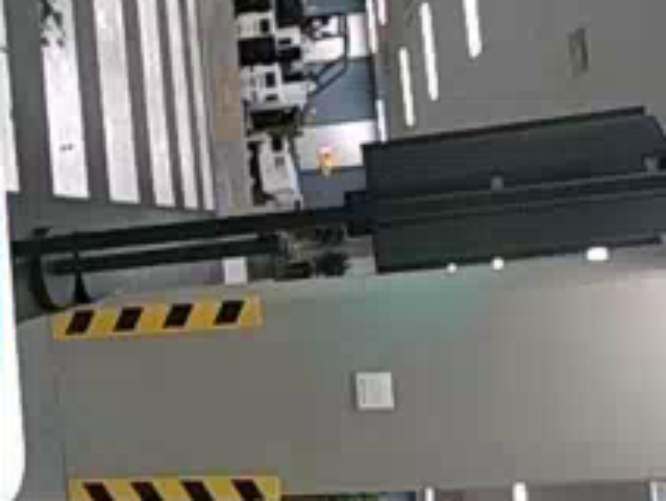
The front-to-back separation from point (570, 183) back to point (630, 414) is 2.6 ft.
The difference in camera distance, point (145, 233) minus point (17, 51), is -2.0 ft.
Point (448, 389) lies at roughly 8.1 ft from the camera.
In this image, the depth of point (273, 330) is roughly 8.1 ft.
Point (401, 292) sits 8.1 ft from the camera.
